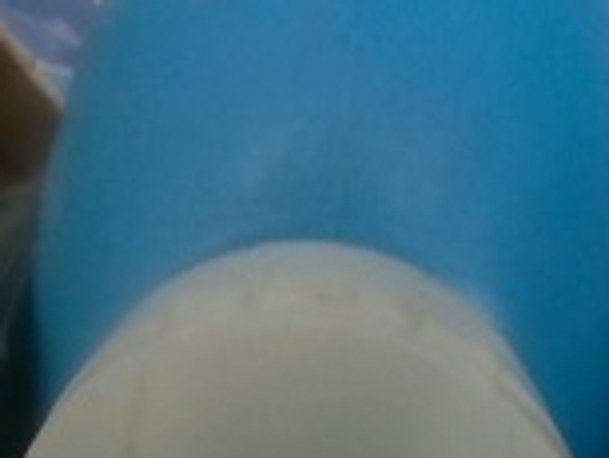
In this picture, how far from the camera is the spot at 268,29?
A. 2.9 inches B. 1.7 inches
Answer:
A
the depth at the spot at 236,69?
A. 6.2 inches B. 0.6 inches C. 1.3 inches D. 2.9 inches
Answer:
D
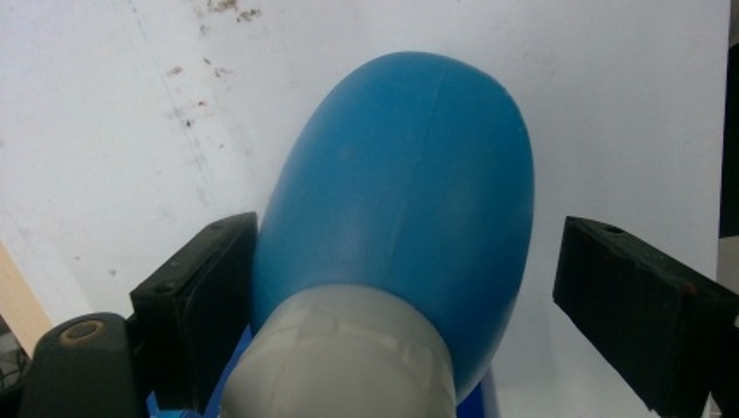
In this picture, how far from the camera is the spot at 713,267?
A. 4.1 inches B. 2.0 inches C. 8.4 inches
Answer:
C
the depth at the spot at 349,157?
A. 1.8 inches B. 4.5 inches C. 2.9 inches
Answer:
C
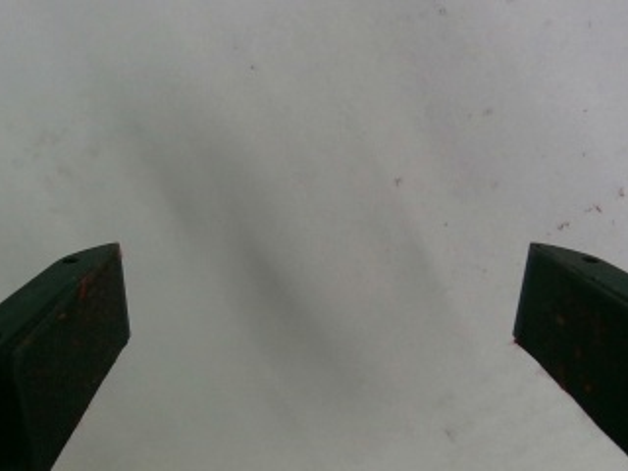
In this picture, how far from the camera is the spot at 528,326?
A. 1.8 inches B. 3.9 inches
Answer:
B
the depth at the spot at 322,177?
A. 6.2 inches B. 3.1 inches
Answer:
A
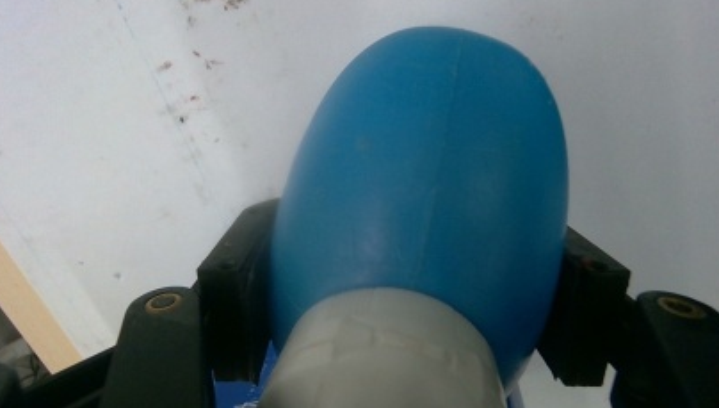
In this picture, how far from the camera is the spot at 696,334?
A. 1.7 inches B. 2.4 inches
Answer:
B
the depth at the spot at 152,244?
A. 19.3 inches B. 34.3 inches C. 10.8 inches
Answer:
C
